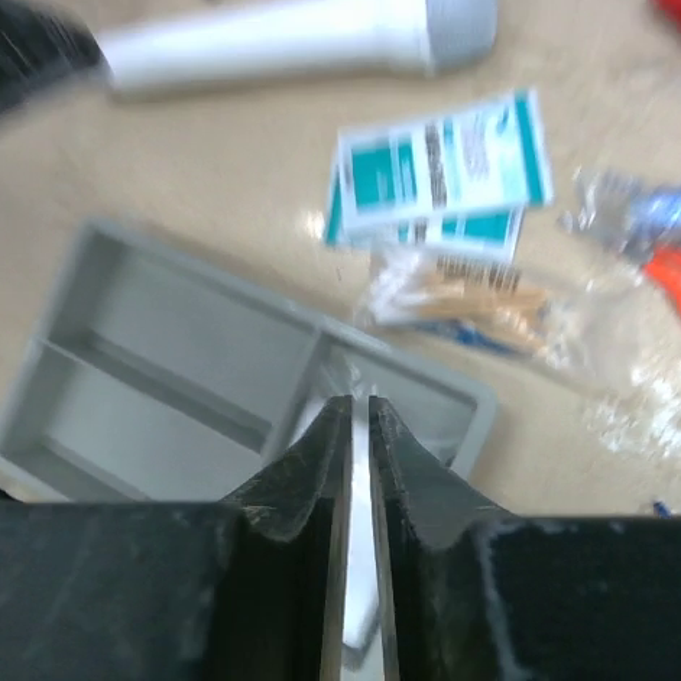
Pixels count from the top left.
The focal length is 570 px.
Query: For the next grasp on the white microphone at (399, 29), shift left or shift right? Use a full sentence.
Result: To bring the tool in line with the white microphone at (399, 29), nudge it right.
Query: For the next grasp on the grey divided tray at (171, 376), shift left or shift right? Use a full sentence.
Result: To bring the tool in line with the grey divided tray at (171, 376), nudge it left.
Query: What's the approach distance from the fingertips to the grey divided tray at (171, 376)? Use a full sentence.
Result: Along the tool axis, the grey divided tray at (171, 376) sits beyond the tool tip by 0.106 meters.
Query: distance camera the white microphone at (399, 29)
Use a full sentence.
Result: The depth of the white microphone at (399, 29) is 0.261 meters.
